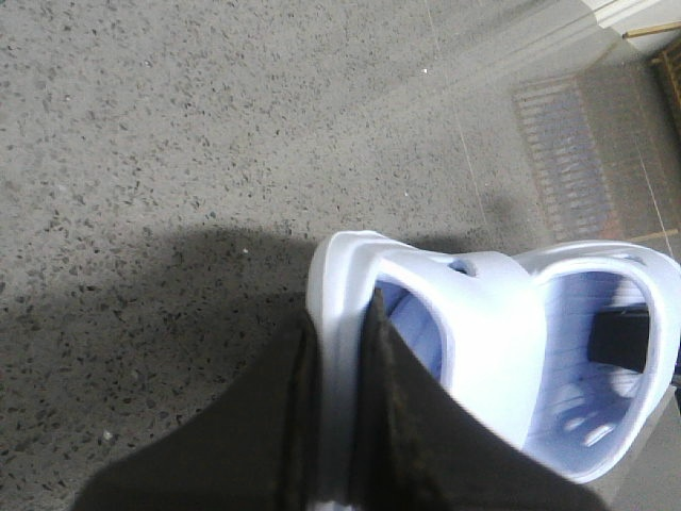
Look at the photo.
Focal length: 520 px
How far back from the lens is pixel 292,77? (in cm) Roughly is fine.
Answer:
I'd say 29 centimetres.
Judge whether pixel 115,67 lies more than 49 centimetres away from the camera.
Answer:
nope
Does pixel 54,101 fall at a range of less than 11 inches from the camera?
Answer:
yep
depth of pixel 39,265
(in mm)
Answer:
Approximately 169 millimetres.
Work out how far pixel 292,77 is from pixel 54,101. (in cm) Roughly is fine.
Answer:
approx 13 centimetres
